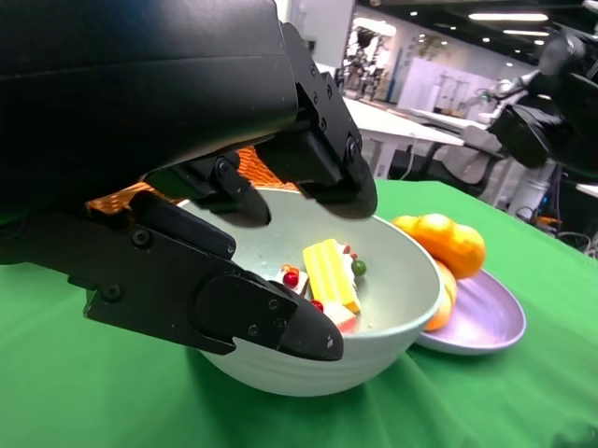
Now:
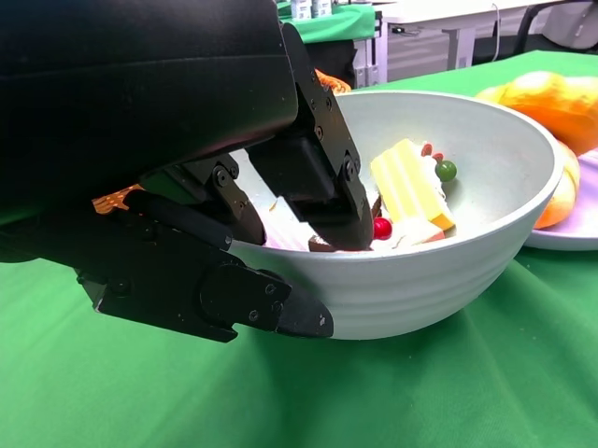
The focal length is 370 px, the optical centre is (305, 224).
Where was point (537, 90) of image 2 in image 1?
[438, 228]
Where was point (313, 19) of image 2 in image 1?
hidden
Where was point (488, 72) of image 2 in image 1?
[400, 190]
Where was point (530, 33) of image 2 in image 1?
[434, 158]
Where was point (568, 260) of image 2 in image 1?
[441, 359]
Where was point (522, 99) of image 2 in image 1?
[428, 232]
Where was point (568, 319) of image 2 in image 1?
[436, 404]
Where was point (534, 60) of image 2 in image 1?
[436, 190]
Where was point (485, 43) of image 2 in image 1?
[400, 156]
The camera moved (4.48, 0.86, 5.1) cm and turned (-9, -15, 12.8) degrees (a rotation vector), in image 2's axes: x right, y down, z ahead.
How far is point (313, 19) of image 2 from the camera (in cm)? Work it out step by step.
In image 1: hidden, so can't triangulate
Depth by eye ≈ 93.0 cm
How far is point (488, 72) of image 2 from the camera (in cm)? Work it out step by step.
In image 1: (400, 190)
Lens distortion: small
Without the rotation = (400, 190) rotated by (9, 15, -12.8) degrees = (499, 88)
Disparity in y = 88 - 72 = 16 px
Pixels from centre = 88 - 224 = -136 px
Depth = (focal length × move down - pixels from centre × move ahead) / disparity = (370 × 0.86 - (-136) × 5.1) / 16 = (318.2 - (-693.6)) / 16 = 1011.8 / 16 = 63.2 cm
